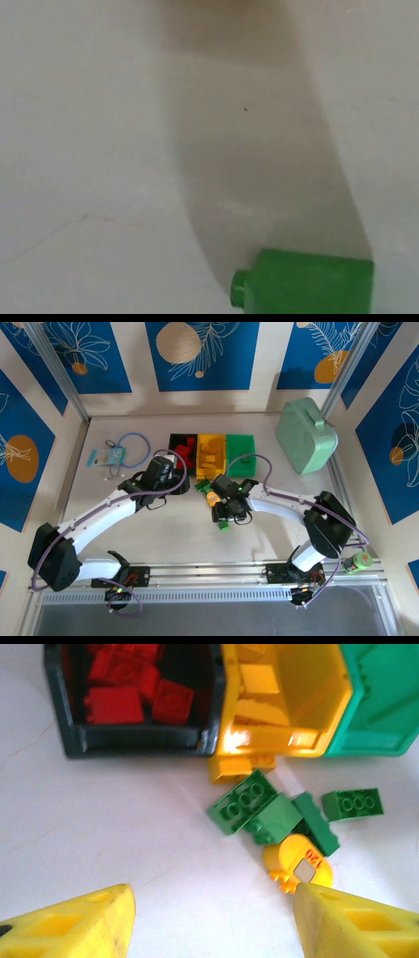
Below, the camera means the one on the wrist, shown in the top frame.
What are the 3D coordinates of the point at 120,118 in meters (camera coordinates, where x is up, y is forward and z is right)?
(0.009, 0.134, -0.021)

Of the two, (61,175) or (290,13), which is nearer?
(290,13)

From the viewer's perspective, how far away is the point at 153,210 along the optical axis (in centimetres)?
13.9

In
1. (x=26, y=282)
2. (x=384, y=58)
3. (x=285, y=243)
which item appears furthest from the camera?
(x=26, y=282)

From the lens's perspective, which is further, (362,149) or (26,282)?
(26,282)

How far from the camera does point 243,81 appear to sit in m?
0.121

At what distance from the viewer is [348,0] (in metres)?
0.107

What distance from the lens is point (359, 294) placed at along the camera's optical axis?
4.35 inches

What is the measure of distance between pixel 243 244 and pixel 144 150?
3.4 cm

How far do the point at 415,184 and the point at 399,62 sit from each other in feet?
0.091

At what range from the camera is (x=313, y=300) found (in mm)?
110

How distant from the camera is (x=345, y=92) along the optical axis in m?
0.113

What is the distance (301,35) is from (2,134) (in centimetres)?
8.4

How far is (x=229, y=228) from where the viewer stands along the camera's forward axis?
133mm

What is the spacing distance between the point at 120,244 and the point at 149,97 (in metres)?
0.042

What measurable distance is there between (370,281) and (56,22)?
9.5 cm

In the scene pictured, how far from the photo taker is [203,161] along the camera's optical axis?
0.130 meters

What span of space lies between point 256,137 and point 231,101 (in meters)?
0.010

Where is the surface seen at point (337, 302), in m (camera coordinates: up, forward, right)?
(-0.031, 0.109, 0.027)

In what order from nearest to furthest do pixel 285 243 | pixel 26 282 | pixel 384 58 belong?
pixel 384 58 → pixel 285 243 → pixel 26 282

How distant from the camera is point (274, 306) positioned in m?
0.110

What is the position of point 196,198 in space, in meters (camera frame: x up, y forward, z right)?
(-0.010, 0.134, -0.003)

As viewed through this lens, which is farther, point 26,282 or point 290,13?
point 26,282
